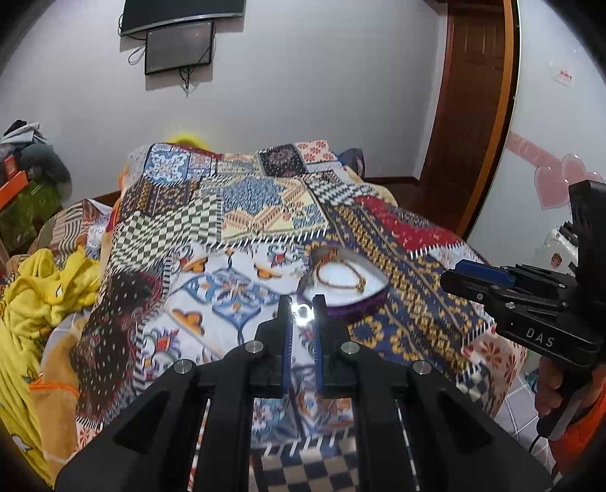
What's the z-distance of the spot at x=414, y=109 from the camera? Tell me briefly.
Depth: 64.7 in.
How much more remote from the camera is the spot at x=479, y=165 than the spot at x=283, y=208? Tell me briefly.
It's 37.1 in deeper.
I want to know how far the spot at x=482, y=321 is from the camera. Tell me briefly.
I'd estimate 8.7 in.
What is the distance between the camera and the spot at x=315, y=196? Tell me briefly.
Estimated at 16.8 in.
